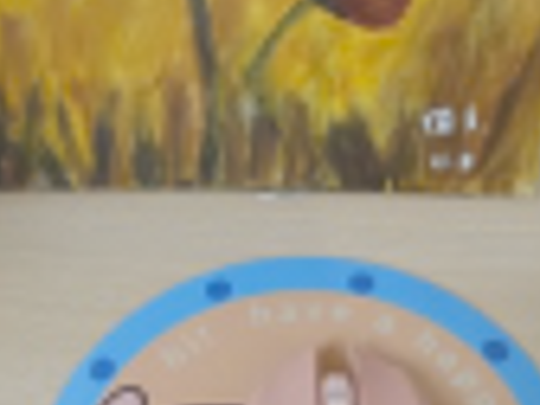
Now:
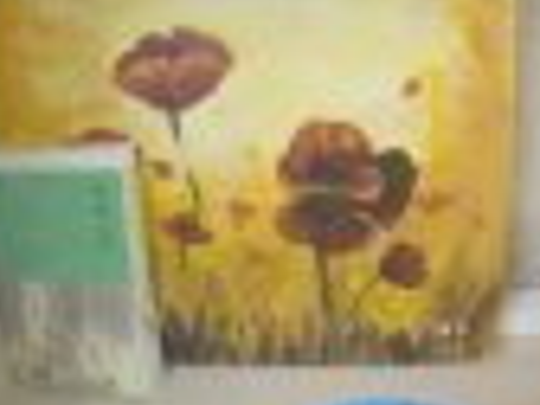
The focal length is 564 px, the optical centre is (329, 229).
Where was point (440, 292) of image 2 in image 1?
[433, 39]
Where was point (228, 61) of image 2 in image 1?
out of view
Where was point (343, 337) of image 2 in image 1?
[242, 129]
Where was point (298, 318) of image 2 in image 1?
[156, 90]
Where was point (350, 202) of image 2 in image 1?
out of view
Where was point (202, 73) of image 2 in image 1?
out of view
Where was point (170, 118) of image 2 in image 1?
out of view
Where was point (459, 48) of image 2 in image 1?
out of view
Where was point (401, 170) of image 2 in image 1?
out of view
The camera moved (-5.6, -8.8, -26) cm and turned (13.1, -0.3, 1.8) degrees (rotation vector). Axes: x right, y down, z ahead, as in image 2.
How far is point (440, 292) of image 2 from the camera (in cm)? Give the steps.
In image 1: (433, 39)
Lens distortion: too large to triangulate
Depth by eye ≈ 51.5 cm
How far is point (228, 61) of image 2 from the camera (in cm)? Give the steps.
In image 1: out of view, so can't triangulate
Depth by eye ≈ 45.0 cm
